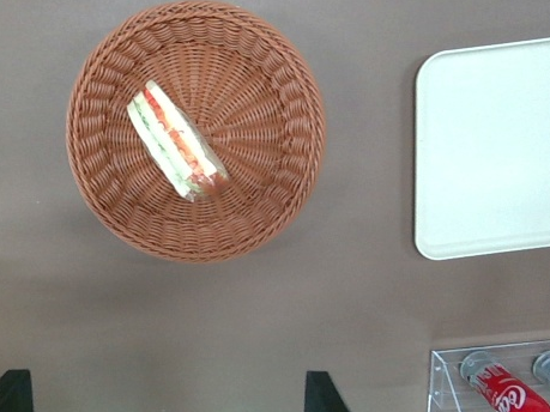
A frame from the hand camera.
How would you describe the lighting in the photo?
Soft and fairly even, with faint shadows
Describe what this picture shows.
Seen from above, a wrapped sandwich lies in a round brown woven basket on a grey surface, with a pale tray to the right, a clear container holding a red Coca-Cola bottle or can in the lower right corner, and dark gripper fingers at the bottom edge.
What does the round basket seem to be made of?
It seems to be made of woven brown wicker or a wicker-like material.
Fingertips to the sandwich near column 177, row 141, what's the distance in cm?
35.2 cm
